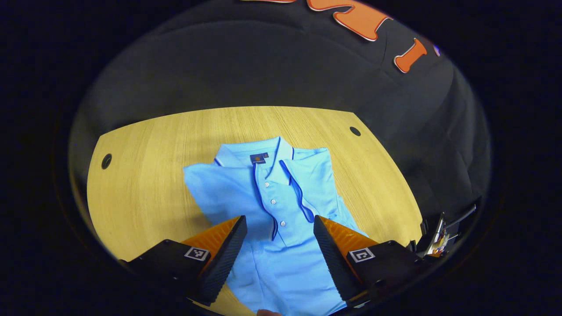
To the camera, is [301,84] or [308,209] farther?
[301,84]

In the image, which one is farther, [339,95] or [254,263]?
[339,95]

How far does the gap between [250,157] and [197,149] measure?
4.79 inches

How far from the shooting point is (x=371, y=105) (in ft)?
1.673

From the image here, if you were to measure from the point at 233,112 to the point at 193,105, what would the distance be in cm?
12.2

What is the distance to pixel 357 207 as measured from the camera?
0.921 feet

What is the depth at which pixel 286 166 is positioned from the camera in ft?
0.926

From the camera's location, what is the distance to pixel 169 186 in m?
0.201

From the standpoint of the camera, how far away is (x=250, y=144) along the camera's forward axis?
0.305m

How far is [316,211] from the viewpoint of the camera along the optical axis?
9.30 inches

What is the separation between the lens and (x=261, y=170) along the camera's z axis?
273 millimetres

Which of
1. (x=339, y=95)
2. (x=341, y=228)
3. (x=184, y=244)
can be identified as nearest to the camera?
(x=184, y=244)

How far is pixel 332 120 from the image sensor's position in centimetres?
48.8

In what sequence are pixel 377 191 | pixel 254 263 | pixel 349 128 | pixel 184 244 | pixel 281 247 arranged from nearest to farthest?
pixel 184 244
pixel 254 263
pixel 281 247
pixel 377 191
pixel 349 128

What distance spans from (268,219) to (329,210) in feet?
0.387

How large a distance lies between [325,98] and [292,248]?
50.9 cm

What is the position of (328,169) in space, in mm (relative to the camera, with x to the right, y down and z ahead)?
(110, 21, 311)

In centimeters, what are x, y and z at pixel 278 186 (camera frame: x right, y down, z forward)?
(-0.5, 5.5, 26.5)

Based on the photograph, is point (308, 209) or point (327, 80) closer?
point (308, 209)

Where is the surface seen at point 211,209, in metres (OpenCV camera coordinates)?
(-0.117, 0.093, 0.205)

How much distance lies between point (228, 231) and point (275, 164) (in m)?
0.192

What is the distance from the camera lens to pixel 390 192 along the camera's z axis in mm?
344

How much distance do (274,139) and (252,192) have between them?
15.1 cm
